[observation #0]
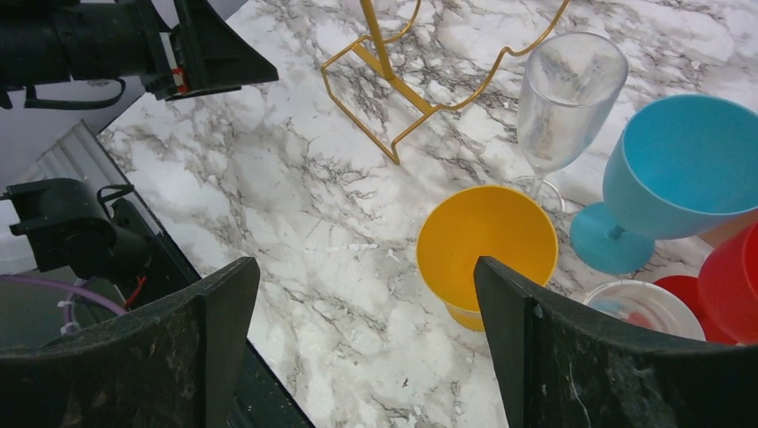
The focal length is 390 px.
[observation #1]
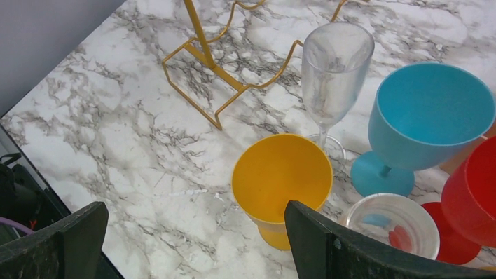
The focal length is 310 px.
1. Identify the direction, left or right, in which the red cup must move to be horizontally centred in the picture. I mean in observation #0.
left
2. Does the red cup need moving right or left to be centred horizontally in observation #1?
left
